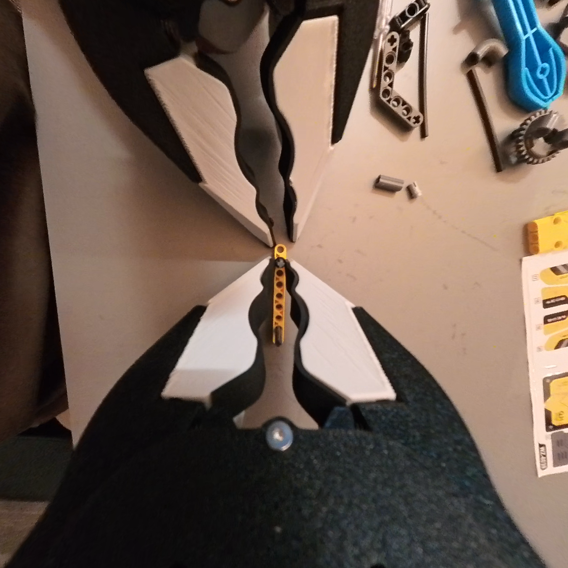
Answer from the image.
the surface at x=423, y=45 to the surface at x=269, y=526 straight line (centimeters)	22.8
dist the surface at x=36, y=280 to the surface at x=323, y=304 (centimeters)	19.7
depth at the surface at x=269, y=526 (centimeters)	4.0
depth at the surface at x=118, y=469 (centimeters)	5.0
